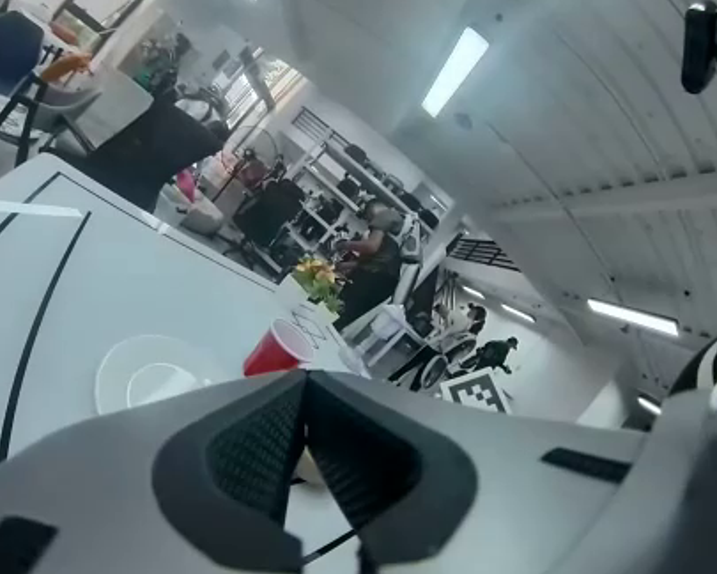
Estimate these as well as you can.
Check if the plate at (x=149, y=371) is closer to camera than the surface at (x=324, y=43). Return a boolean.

True

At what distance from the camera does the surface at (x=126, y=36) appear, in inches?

69.2 in

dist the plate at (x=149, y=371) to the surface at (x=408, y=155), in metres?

4.159 m

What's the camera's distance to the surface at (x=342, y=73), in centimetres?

304.5 cm

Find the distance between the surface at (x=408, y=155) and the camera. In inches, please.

146.1 in

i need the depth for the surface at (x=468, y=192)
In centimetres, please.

376.6 cm

